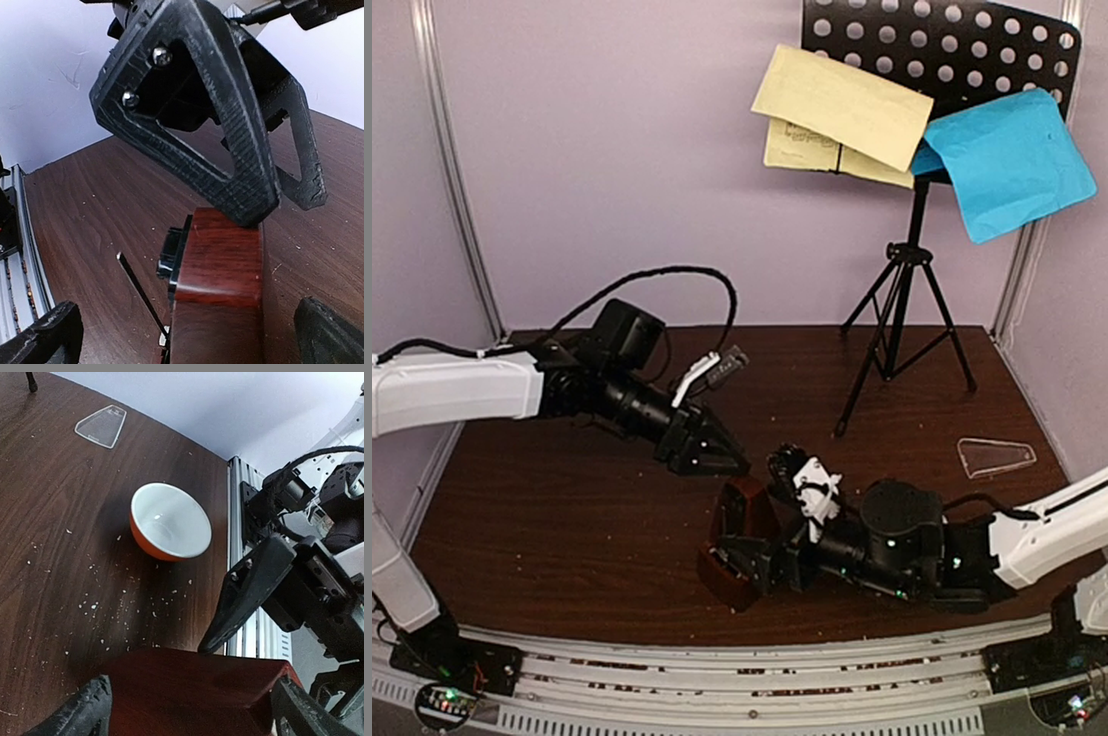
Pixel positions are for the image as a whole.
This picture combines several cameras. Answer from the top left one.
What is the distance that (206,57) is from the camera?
7.4 cm

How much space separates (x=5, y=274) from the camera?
299 mm

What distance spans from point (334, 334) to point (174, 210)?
0.321 m

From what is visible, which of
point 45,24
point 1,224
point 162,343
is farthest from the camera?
point 45,24

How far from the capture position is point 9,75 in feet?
1.514

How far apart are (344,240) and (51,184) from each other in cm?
51.8

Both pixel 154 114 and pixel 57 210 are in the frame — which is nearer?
pixel 154 114

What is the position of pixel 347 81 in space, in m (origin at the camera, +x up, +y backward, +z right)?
(0.244, -0.504, 0.403)

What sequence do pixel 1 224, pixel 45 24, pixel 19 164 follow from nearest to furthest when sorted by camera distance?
pixel 1 224, pixel 45 24, pixel 19 164

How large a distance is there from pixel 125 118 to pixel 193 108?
0.050 metres

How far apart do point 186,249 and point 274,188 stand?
0.105ft

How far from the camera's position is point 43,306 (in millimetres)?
261

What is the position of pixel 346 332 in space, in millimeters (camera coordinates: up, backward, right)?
(-47, -59, 51)

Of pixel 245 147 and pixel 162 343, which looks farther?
pixel 162 343

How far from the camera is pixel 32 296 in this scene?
0.899 feet

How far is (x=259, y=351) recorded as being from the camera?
2.67 inches

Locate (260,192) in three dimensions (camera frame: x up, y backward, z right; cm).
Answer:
(-0.3, -7.3, 2.3)

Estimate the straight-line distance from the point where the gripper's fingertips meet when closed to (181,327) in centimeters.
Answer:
2.5

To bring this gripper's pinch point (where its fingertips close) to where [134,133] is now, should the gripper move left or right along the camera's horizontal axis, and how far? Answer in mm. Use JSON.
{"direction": "left", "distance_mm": 21}

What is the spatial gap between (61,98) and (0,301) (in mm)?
468

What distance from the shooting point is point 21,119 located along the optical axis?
0.521 metres

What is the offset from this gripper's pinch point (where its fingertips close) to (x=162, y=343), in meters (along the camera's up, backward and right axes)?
(-0.105, -0.128, -0.023)

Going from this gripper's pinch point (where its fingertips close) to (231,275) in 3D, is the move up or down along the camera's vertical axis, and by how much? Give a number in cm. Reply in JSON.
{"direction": "up", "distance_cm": 2.8}

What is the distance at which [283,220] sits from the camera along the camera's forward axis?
0.334 meters

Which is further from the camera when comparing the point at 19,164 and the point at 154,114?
the point at 19,164

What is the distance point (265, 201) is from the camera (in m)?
0.073

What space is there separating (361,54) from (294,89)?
0.519m
